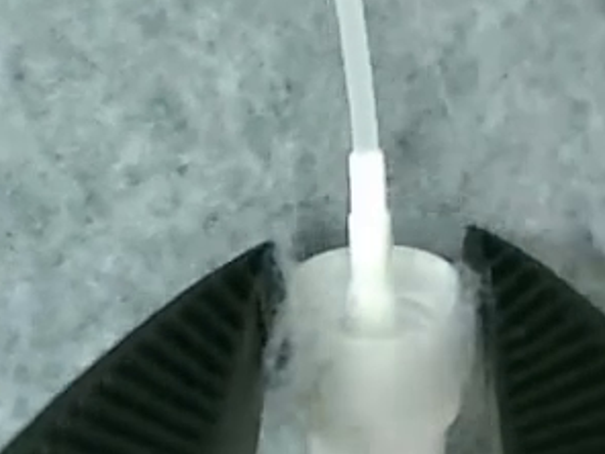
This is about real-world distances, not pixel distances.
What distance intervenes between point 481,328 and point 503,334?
1.1 centimetres

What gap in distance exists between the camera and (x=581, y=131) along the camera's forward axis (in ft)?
0.37

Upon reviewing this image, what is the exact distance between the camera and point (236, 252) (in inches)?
5.05

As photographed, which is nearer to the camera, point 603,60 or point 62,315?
point 603,60

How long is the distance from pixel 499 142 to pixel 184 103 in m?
0.04

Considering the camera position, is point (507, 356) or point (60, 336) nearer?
point (507, 356)

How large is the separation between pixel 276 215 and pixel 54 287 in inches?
1.35

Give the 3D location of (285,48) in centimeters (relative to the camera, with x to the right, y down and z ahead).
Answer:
(-0.2, -2.2, 11.2)

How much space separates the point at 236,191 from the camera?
123mm

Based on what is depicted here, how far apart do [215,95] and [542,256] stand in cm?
4.9

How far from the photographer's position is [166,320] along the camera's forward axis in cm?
11.4

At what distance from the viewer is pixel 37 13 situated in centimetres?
11.3

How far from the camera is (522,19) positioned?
10.7cm

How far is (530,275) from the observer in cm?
11.5

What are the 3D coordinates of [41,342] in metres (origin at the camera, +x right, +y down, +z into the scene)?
(-0.038, 0.016, 0.140)

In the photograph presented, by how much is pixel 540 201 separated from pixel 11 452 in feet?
0.23

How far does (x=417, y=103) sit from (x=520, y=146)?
0.047ft

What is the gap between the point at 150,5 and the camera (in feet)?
0.36

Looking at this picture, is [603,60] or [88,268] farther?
[88,268]

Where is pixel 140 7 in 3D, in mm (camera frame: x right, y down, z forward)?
(-20, -27, 111)

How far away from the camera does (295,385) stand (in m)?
0.12
